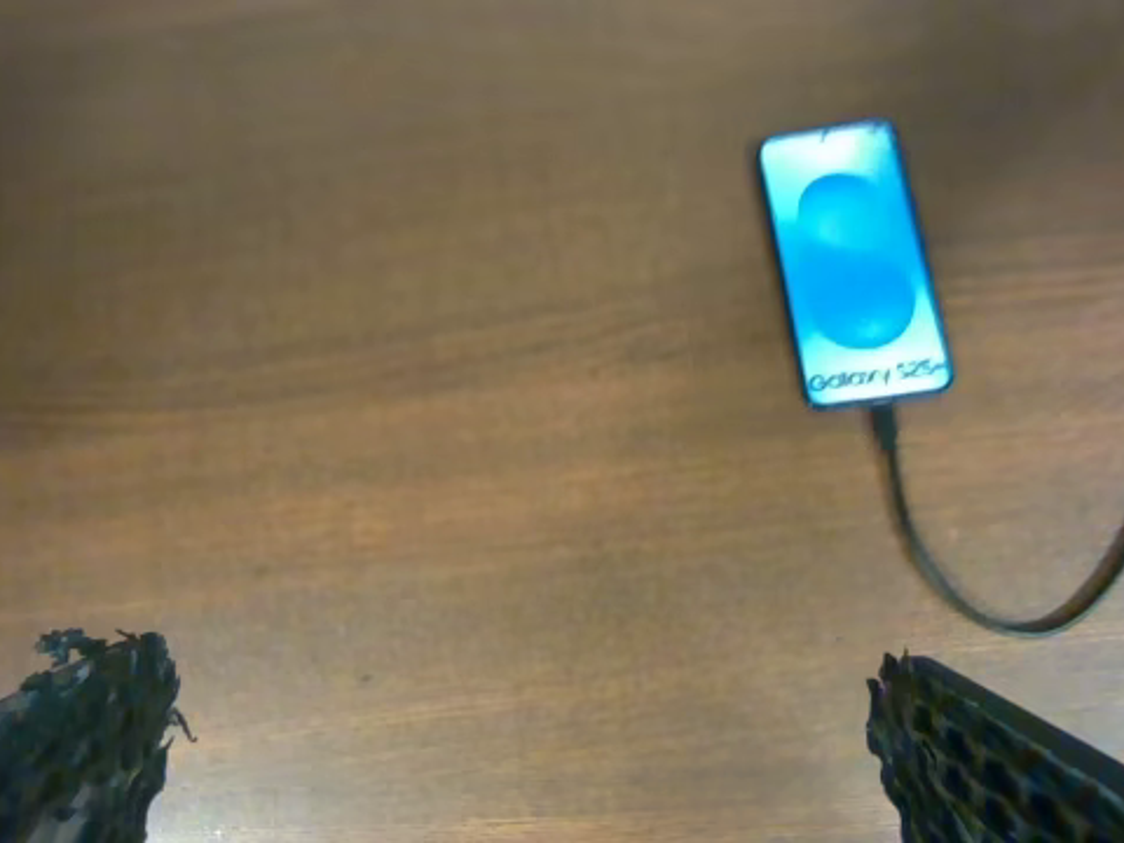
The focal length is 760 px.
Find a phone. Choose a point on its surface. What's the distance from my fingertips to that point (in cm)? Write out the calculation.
Where the fingertips would meet: at (530, 691), depth ≈ 9.5 cm
Phone: at (855, 277), depth ≈ 40.5 cm
Ahead = object depth - fingertip depth = 40.5 - 9.5 = 31.0 cm
Right of the fingertips ≈ 17.1 cm
Down from the fingertips ≈ -11.1 cm
Distance = √(ahead² + right² + down²) = √(31.0² + 17.1² + (-11.1)²) = 37.1 cm
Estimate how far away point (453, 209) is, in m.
0.45
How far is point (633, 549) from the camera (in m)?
0.39
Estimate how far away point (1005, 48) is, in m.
0.44
